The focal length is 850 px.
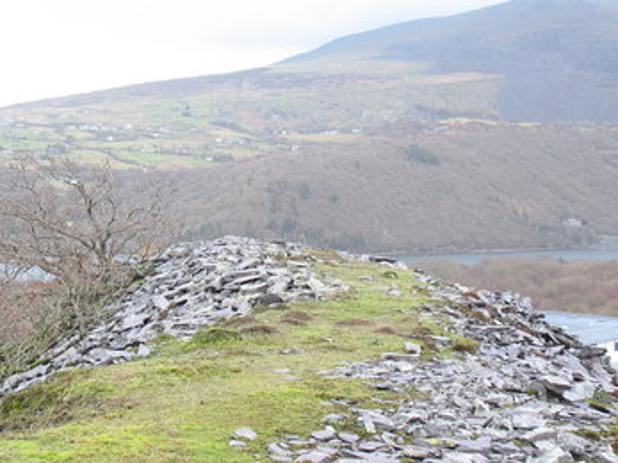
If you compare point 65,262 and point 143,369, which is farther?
point 65,262

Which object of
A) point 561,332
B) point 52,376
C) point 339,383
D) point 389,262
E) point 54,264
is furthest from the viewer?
point 389,262

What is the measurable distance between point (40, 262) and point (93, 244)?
1.60 meters

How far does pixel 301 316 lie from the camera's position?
692 inches

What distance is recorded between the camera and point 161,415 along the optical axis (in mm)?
10052

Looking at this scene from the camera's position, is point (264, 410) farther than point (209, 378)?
No

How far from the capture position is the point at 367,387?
1172cm

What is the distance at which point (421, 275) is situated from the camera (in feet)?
85.9

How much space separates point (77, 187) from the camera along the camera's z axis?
24.6m

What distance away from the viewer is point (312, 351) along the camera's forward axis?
14349 mm

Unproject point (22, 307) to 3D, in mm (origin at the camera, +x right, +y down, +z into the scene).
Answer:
(-7717, 2045, 22434)

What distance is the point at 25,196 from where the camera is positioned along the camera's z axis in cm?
2577

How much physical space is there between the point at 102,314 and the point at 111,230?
13.7 ft

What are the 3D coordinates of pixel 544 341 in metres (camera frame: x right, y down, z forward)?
(4.92, 2.31, 18.16)

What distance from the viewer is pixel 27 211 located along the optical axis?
24561 mm

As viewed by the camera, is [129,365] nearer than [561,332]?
Yes

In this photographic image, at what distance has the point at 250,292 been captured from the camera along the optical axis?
64.3ft

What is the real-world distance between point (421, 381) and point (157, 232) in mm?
17207

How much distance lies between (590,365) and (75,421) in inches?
418

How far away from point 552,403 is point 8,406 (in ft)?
26.8

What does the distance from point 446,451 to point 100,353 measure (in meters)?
8.63

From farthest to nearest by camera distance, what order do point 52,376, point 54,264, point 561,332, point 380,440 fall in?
point 54,264, point 561,332, point 52,376, point 380,440

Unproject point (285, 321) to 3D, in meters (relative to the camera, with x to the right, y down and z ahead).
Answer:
(-0.47, 1.80, 16.99)
